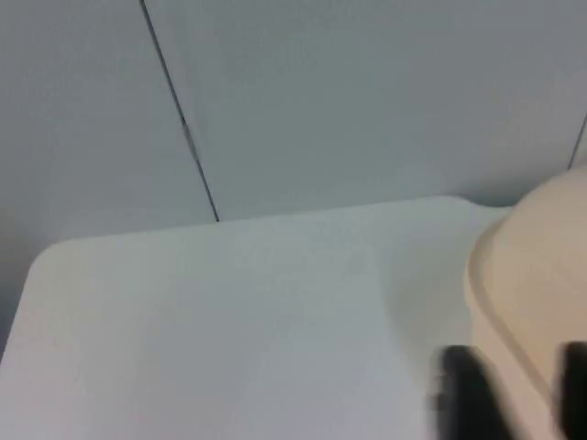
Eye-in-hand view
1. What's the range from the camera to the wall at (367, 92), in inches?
It's about 20 inches away.
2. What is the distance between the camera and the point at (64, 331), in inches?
23 inches from the camera.
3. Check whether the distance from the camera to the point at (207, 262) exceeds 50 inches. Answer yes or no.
No
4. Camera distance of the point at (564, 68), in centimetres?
I'd estimate 51 centimetres.
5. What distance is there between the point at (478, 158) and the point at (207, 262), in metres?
About 0.31 metres apart.
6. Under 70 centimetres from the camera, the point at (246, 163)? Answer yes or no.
Yes
